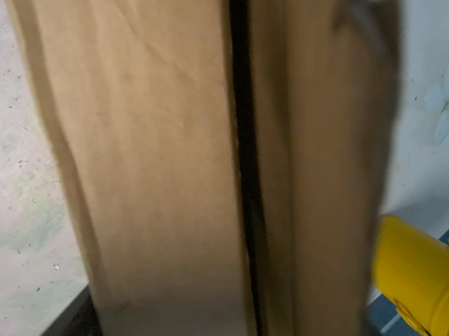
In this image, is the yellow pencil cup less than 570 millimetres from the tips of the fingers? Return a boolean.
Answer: True
